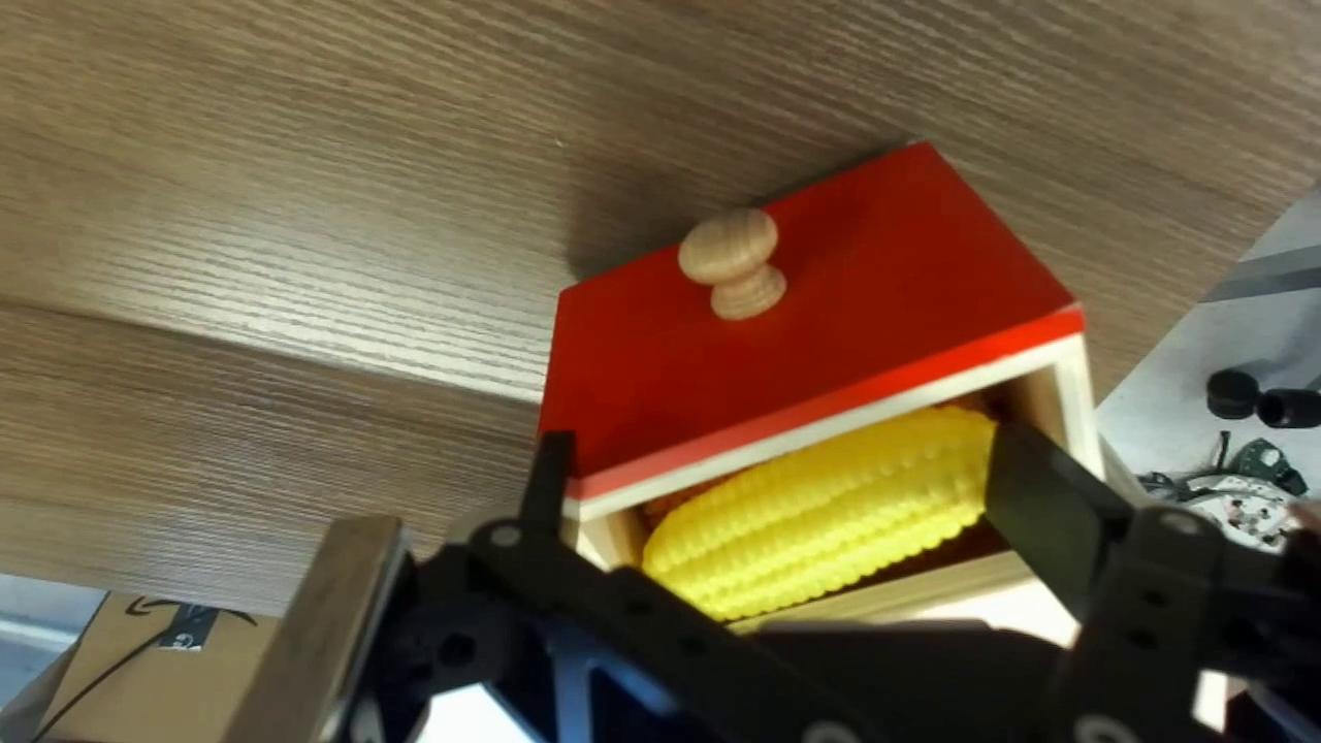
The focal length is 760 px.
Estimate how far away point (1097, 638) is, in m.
0.084
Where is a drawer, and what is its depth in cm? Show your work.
Location: (816, 321)
Opposite edges: (544, 399), (1071, 298)
Apparent size = sqrt((1071 - 544)**2 + (399 - 298)**2) = 537 px
Actual size ~ 11.0 cm
Distance = focal length * actual size / apparent size = 760 * 11.0 / 537 = 15.6 cm
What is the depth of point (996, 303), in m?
0.141
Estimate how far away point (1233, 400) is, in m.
1.293
